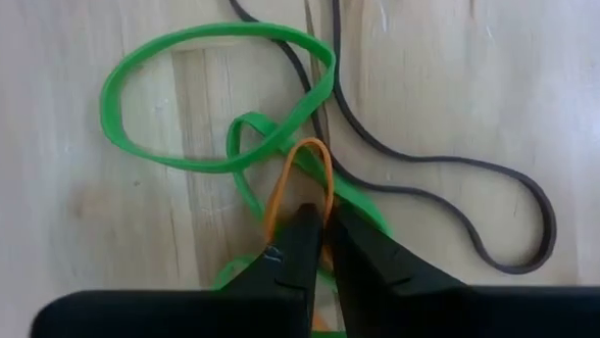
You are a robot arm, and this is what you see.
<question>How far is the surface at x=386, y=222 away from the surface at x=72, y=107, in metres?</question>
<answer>0.105 m</answer>
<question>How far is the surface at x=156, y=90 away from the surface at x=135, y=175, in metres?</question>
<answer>0.027 m</answer>
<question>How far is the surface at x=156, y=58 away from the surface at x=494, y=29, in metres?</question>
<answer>0.110 m</answer>
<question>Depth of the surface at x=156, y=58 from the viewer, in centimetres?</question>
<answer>10.2 cm</answer>
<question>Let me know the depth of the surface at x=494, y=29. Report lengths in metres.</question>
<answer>0.110 m</answer>
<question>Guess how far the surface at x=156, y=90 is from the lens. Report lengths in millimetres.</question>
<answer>102 mm</answer>
